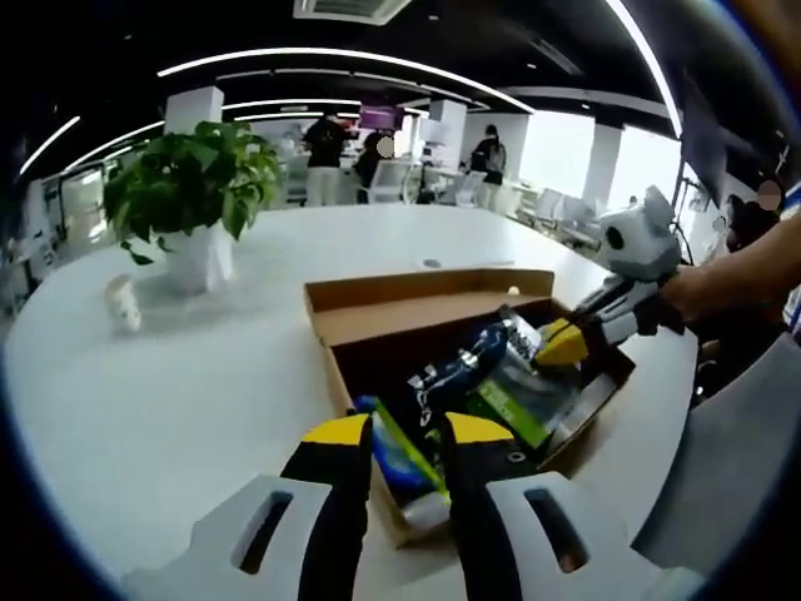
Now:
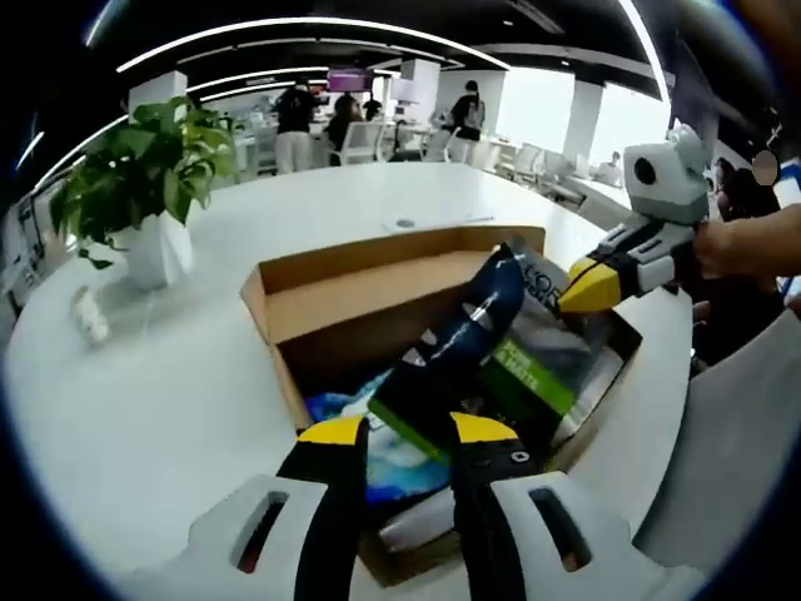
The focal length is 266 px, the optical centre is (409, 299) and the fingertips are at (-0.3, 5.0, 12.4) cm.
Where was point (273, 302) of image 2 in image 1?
[320, 318]
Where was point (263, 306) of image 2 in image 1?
[313, 319]
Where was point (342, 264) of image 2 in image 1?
[377, 292]
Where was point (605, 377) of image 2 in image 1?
[596, 399]
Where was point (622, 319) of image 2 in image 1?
[616, 350]
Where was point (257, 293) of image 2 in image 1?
[308, 306]
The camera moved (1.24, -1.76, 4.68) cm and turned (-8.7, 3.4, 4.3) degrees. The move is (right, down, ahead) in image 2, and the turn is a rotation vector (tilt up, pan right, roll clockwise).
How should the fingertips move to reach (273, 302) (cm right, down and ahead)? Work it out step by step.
In image 1: (320, 318)
Lens distortion: too large to triangulate
Depth ≈ 24.4 cm
Right of the camera ≈ -13.8 cm
Down from the camera ≈ 0.3 cm
Offset = (right, down, depth) - fingertips = (-13.8, 0.3, 24.4) - (-0.3, 5.0, 12.4) = (-13.5, -4.7, 12.0) cm
If I closed now, would that point be between the fingertips? no
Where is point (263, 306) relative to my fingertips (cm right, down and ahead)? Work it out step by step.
In image 1: (313, 319)
Lens distortion: too large to triangulate
Depth ≈ 21.9 cm
Right of the camera ≈ -13.5 cm
Down from the camera ≈ 0.6 cm
Offset = (right, down, depth) - fingertips = (-13.5, 0.6, 21.9) - (-0.3, 5.0, 12.4) = (-13.2, -4.4, 9.5) cm
If I closed now, would that point be between the fingertips? no
